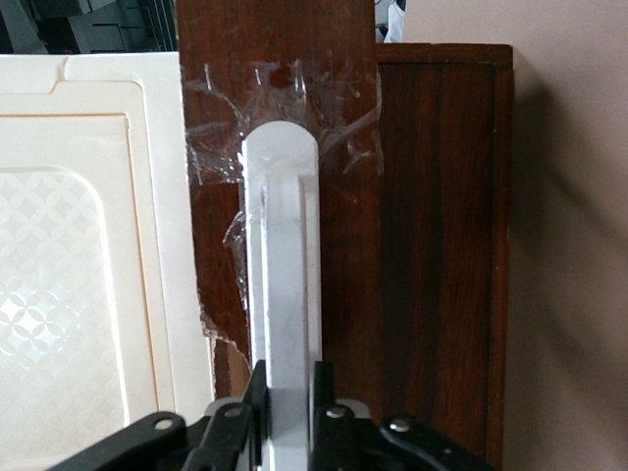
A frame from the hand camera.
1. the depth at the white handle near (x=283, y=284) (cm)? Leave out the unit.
13.2
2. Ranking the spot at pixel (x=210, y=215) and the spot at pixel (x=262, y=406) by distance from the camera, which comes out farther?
spot at pixel (x=210, y=215)
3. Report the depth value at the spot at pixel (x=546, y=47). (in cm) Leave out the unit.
22.4
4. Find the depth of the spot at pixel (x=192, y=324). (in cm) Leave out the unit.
25.9
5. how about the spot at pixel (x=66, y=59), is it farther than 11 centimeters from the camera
Yes.
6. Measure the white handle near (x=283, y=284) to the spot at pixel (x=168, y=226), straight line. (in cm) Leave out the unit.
14.5
